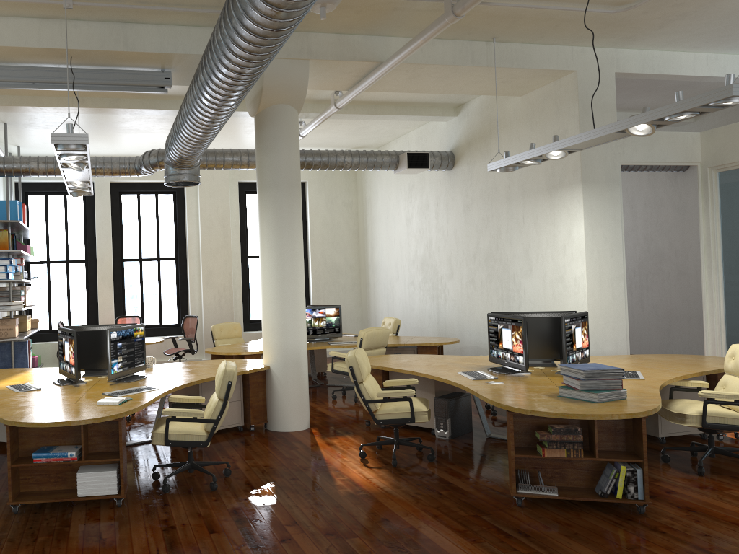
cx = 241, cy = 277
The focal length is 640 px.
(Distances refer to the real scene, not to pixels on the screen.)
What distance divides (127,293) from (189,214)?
7114mm

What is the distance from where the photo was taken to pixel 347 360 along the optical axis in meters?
5.87

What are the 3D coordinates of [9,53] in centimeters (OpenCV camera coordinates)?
(-239, -230, 658)

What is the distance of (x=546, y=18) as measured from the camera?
692 centimetres

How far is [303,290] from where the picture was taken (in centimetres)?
738

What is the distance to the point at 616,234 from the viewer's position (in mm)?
7860

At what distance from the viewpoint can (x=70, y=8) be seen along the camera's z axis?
19.9 feet

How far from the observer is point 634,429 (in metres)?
4.54

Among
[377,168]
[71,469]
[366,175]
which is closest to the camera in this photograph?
[71,469]

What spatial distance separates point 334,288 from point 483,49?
7499 millimetres

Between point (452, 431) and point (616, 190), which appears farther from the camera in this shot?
point (616, 190)

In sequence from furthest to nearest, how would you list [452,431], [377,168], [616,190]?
[377,168], [616,190], [452,431]

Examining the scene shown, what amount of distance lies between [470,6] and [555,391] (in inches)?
131

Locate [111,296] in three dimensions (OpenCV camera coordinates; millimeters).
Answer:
(-2709, 413, 13323)

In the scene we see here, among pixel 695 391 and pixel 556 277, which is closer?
pixel 695 391

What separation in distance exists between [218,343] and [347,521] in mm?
6753

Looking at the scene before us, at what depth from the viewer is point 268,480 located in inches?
214

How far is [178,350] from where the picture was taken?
37.8ft

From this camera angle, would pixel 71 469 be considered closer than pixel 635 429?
No

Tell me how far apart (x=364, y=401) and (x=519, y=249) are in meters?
4.48

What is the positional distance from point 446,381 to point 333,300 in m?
8.51

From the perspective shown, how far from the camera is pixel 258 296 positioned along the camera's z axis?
22.4m

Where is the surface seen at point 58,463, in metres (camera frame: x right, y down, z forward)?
(-1.39, 1.42, 4.86)
